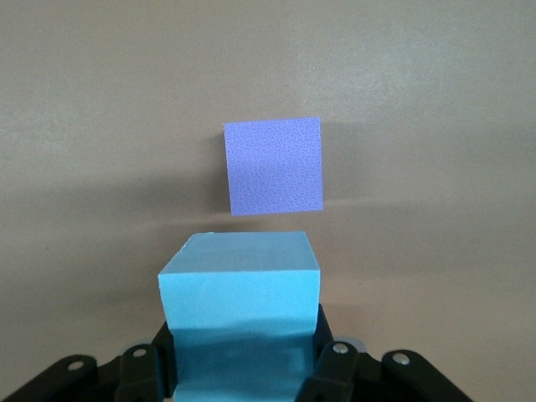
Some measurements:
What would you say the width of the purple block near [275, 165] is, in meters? About 0.059 m across.
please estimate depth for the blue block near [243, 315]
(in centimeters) That's 12.3 cm.
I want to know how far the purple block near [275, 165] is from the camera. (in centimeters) About 20.3 cm.
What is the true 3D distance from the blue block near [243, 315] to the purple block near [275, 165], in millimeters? About 105 mm apart.
